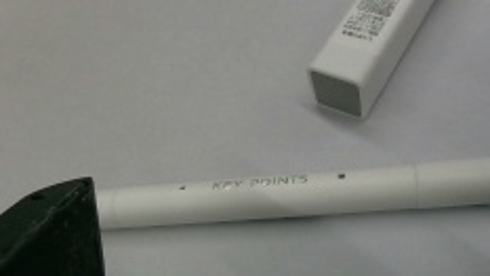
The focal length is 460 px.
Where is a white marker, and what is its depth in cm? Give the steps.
Location: (476, 182)
Edge pixels: (309, 174), (313, 216)
Size in pixels = √((313 - 309)² + (216 - 174)²) = 42 px
True size ≈ 1.2 cm
Distance = focal length × true size / size in pixels = 460 × 1.2 / 42 = 13.1 cm
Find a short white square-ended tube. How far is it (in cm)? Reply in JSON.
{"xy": [356, 62], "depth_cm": 14.0}
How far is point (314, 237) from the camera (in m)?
0.13
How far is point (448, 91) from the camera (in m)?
0.15
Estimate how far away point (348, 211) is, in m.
0.13
